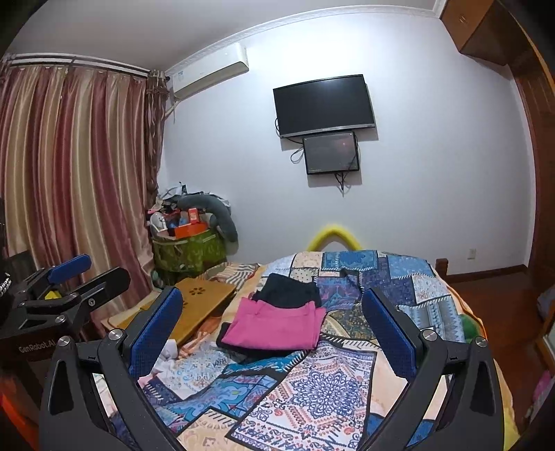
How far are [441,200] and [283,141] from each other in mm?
1342

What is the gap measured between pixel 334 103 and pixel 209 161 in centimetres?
121.5

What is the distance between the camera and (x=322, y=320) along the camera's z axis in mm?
506

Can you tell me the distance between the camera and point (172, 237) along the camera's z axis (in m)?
1.631

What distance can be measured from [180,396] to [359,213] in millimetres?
1549

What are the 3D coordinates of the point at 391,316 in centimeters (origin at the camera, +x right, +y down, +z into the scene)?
(5.4, 3.9, 8.1)

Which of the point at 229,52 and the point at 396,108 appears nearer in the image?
the point at 396,108

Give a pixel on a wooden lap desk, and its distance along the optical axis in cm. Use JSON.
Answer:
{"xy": [199, 305], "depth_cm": 82.3}

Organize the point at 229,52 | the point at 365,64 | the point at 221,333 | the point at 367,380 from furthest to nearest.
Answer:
the point at 229,52
the point at 365,64
the point at 221,333
the point at 367,380

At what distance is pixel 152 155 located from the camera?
1.850 m

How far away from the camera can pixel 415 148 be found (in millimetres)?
1237

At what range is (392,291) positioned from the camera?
645 millimetres

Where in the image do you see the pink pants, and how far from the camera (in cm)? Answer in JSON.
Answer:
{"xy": [278, 324], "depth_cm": 51.9}

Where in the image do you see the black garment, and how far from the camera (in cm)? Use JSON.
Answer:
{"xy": [290, 290], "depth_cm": 68.0}

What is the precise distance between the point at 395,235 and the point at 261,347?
4.642 feet

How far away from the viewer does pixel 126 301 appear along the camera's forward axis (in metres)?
1.388

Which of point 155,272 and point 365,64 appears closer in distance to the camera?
point 365,64

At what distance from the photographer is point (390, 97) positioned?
1.199m

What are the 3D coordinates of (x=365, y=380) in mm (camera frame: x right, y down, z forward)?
(181, 289, 311)

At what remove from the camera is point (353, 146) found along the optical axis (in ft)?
4.421
